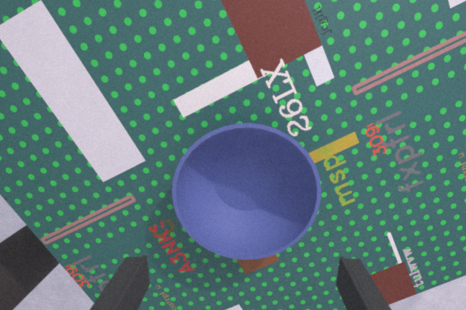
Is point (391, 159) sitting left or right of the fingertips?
right

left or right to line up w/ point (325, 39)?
right

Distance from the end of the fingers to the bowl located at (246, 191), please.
12.9cm

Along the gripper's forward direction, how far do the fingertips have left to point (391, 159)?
13.1cm

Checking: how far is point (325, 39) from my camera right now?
21.0cm

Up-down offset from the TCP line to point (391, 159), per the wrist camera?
up by 0.9cm

